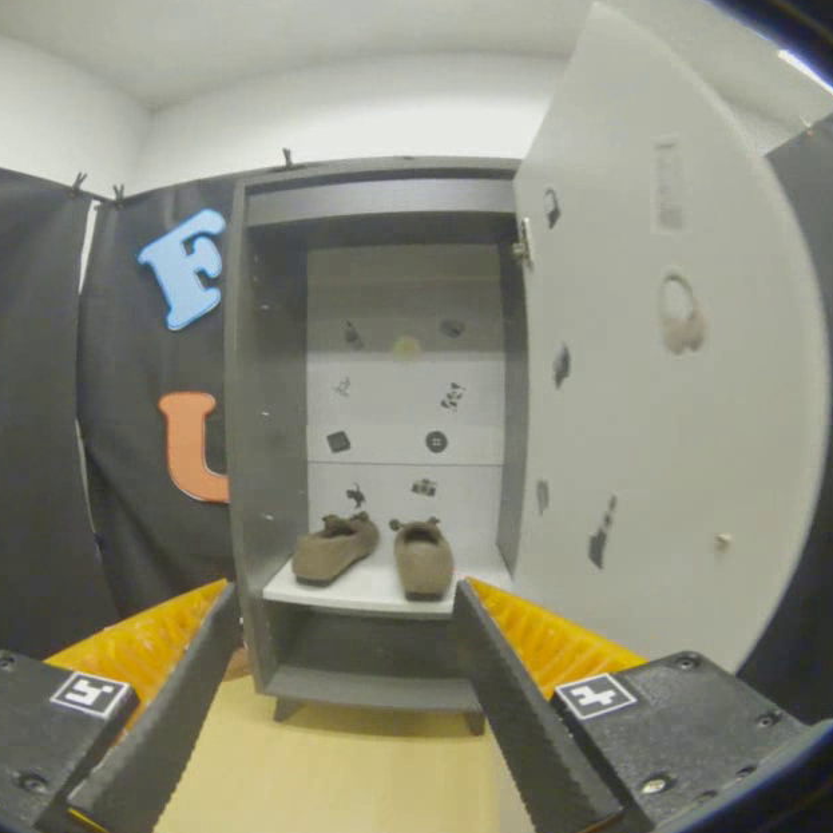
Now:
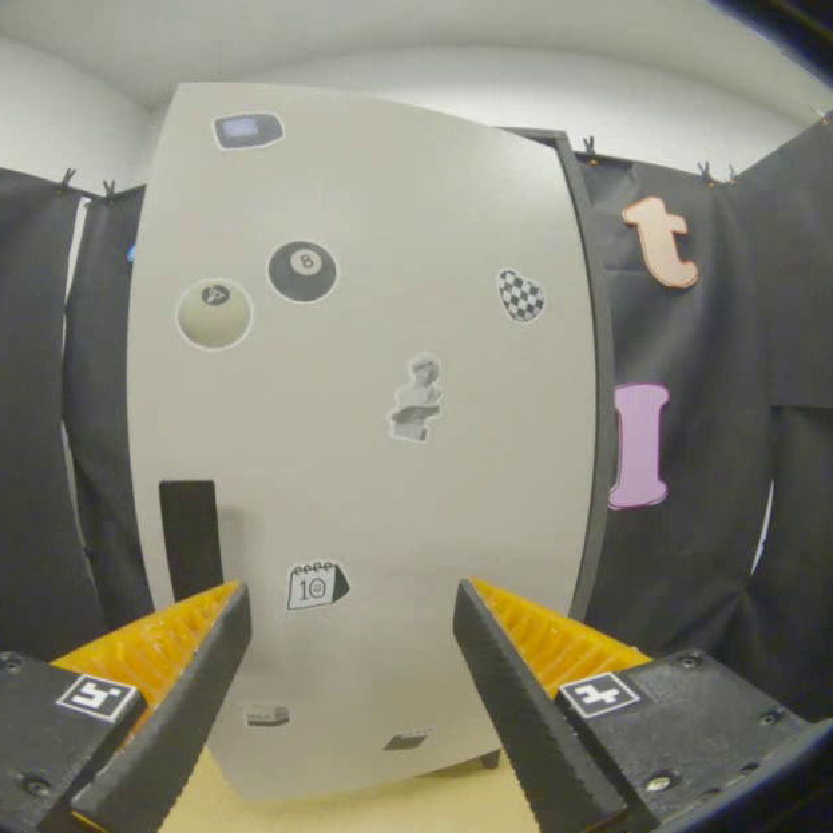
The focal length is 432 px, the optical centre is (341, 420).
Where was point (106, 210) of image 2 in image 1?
[116, 213]
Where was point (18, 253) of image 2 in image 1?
[34, 256]
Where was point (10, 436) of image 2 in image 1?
[27, 427]
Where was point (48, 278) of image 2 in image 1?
[63, 279]
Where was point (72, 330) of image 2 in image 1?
[86, 330]
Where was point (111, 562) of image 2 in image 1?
[122, 549]
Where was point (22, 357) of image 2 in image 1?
[39, 354]
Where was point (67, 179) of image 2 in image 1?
[79, 183]
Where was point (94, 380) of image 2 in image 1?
[106, 376]
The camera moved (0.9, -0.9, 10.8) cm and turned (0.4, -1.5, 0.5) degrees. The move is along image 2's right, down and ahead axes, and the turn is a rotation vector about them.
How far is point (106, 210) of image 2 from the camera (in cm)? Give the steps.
Match in image 1: (116, 213)
Lens distortion: too large to triangulate
Depth by eye ≈ 99.8 cm
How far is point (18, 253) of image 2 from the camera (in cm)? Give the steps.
Match in image 1: (34, 256)
Lens distortion: too large to triangulate
Depth by eye ≈ 78.4 cm
